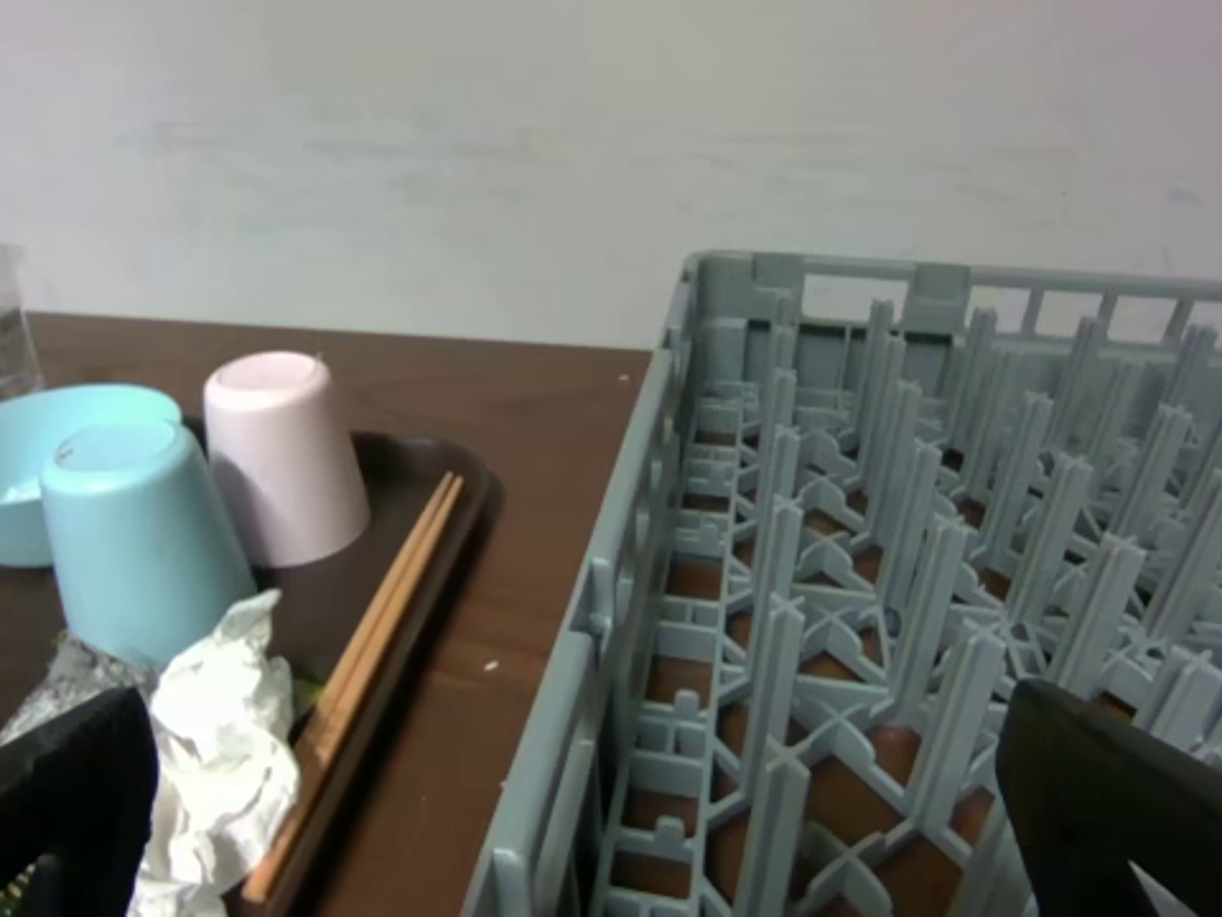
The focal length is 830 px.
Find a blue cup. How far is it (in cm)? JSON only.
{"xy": [156, 576], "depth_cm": 31.2}
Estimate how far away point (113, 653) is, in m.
0.328
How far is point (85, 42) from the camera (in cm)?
57.3
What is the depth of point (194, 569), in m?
0.317
